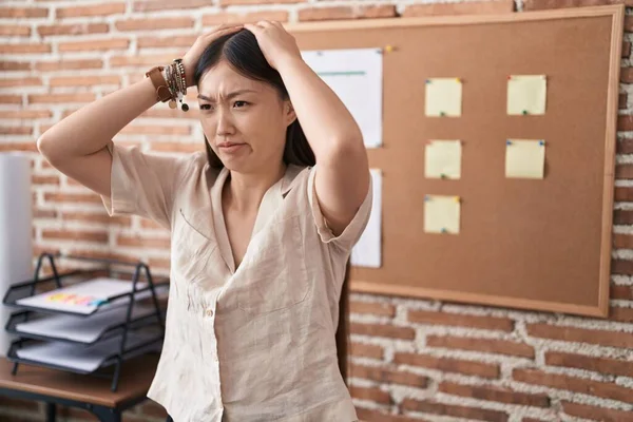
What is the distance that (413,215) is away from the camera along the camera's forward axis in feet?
6.73

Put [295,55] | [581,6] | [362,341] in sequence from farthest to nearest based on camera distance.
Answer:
[362,341]
[581,6]
[295,55]

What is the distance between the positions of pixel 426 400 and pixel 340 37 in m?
1.14

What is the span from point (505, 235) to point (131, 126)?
1.33 m

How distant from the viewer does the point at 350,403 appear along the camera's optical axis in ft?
4.45

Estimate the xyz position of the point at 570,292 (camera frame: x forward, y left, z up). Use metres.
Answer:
(1.88, -0.70, -0.22)

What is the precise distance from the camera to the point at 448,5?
6.36 ft

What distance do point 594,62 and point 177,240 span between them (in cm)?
117

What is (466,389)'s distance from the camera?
6.70ft

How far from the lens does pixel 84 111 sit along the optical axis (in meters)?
1.42

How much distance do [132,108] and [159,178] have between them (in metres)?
0.17

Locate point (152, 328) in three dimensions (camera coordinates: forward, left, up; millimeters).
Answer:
(2295, 551, -395)

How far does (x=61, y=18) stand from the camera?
8.09 ft

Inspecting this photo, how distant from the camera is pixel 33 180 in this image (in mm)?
2564

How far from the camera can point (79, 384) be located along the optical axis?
6.43 feet

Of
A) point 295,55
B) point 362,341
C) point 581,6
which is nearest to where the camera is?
point 295,55

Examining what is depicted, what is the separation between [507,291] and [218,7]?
1.27 meters

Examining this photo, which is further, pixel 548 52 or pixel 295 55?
pixel 548 52

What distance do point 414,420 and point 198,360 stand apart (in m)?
0.97

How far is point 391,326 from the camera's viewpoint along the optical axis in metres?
2.12

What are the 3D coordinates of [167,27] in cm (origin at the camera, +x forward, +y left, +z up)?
(231, 50, 62)
